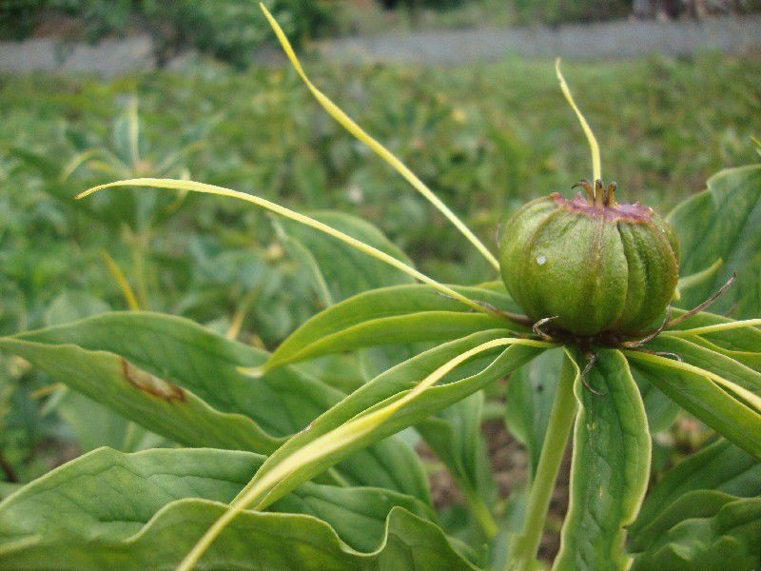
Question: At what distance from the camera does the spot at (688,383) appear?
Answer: Roughly 12.3 cm.

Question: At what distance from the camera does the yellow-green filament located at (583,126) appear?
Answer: Roughly 14.3 cm.

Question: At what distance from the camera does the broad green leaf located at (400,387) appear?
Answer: Roughly 12.2 cm.

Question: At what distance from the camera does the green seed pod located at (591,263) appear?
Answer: Roughly 12.3 cm.

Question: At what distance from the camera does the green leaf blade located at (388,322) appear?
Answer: Roughly 12.9 cm.

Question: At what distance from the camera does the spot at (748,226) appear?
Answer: Roughly 16.3 cm.

